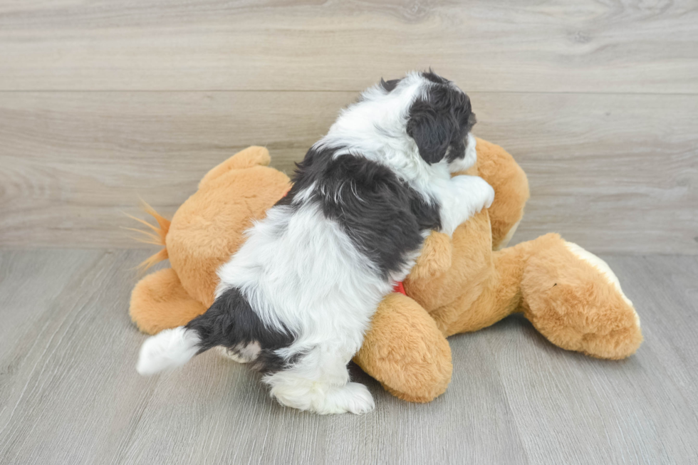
How long is the black and white puppy? Answer in inches. No need to be exact. Just the number. 14
For this image, determine the depth of the black and white puppy. Answer in inches. No need to be exact. Just the number. 21
Determine whether the brown teddy bear is narrower than 6 inches. True or false? false
Can you tell how far the brown teddy bear is from the camera? Answer in inches. No need to be exact. Just the number. 24
Please work out how wide the black and white puppy is. Answer in inches. No need to be exact. Just the number. 5
